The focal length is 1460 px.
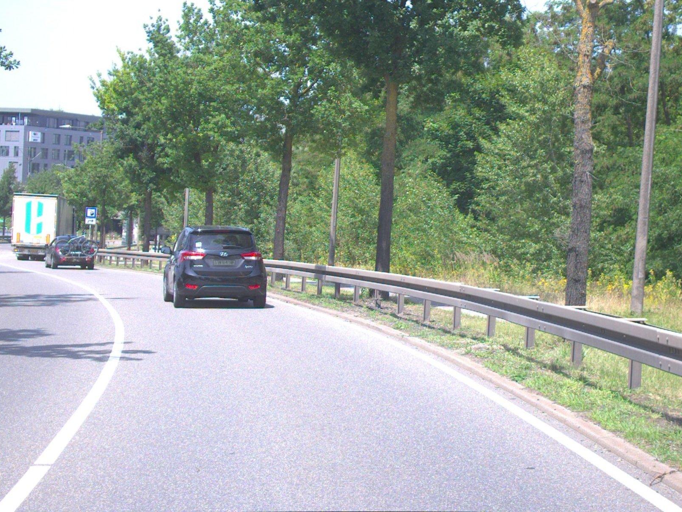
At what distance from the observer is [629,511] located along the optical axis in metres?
8.04

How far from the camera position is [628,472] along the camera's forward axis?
938cm

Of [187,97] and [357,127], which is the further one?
[187,97]

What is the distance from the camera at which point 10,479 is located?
8.99m

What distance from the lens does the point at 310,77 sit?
126ft

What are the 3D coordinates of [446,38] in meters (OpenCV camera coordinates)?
(2.01, -4.14, 27.99)

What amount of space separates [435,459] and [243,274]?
57.5ft

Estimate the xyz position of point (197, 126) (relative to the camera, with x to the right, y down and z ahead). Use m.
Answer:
(-5.29, -4.72, 53.81)

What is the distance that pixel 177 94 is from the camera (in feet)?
172

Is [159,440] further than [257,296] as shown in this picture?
No

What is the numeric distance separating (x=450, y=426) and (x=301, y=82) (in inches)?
1116

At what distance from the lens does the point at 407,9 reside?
2853 cm

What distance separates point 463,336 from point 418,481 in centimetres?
990

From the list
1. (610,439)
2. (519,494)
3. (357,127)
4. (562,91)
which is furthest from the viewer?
(562,91)

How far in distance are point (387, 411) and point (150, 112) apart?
42.4m

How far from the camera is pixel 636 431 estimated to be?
34.7 ft

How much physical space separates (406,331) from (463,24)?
9896 mm

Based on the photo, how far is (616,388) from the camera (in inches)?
527

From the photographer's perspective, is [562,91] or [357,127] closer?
[357,127]

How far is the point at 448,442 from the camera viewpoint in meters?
10.7

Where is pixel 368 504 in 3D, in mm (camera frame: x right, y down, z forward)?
(158, 1388, 8224)

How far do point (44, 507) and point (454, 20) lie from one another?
22.0 m

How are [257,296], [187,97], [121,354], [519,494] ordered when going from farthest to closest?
1. [187,97]
2. [257,296]
3. [121,354]
4. [519,494]
